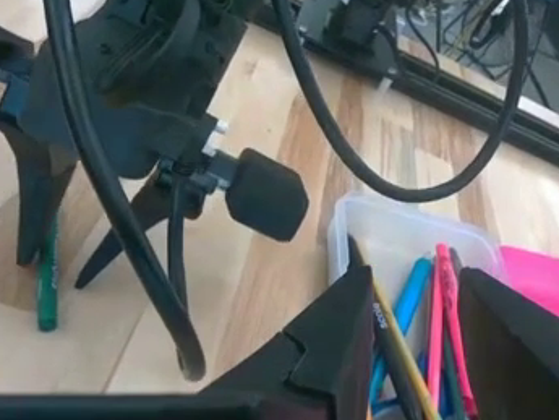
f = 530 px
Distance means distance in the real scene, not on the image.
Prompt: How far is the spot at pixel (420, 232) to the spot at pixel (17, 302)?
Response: around 25.4 cm

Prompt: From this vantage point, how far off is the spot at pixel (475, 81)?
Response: around 68.2 cm

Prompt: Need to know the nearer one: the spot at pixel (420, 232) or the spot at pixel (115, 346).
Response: the spot at pixel (115, 346)

